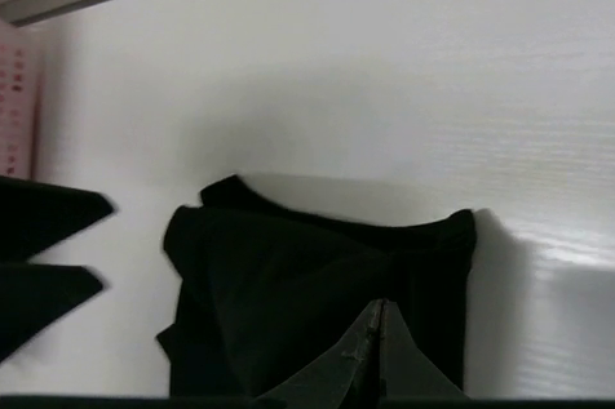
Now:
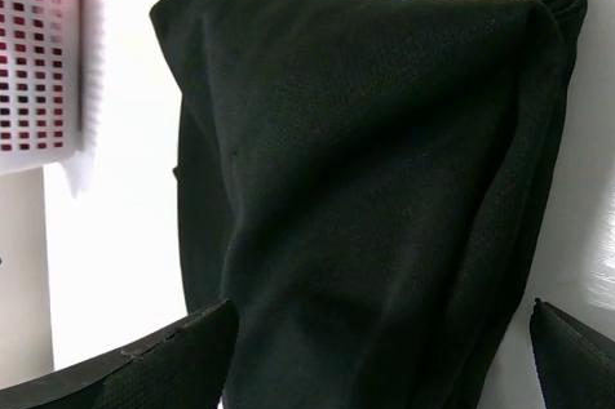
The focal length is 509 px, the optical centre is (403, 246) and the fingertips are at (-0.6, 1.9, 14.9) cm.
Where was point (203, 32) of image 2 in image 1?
[208, 249]
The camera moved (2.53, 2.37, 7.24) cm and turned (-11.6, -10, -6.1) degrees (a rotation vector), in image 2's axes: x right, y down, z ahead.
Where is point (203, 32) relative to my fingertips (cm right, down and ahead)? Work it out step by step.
Same point in image 1: (208, 249)
Lens distortion: small
Without the rotation = (208, 249) rotated by (11.6, 10, 6.1) degrees = (307, 131)
Shift in x = 307 - 203 = 104 px
Pixels from centre = 307 - 403 = -96 px
Depth = (focal length * move right - pixels from centre * move ahead) / shift = (509 * 2.53 - (-96) * 7.24) / 104 = (1287.77 - (-695.04)) / 104 = 1982.81 / 104 = 19.1 cm
Right of the camera = (x - centre x) * depth / focal length = (203 - 403) * 19.1 / 509 = -7.5 cm
Down from the camera = (y - centre y) * depth / focal length = (32 - 246) * 19.1 / 509 = -8.0 cm
From the fingertips = (right, down, depth) - fingertips = (-7.5, -8.0, 19.1) - (-0.6, 1.9, 14.9) = (-6.9, -9.9, 4.2) cm
Between the fingers? no
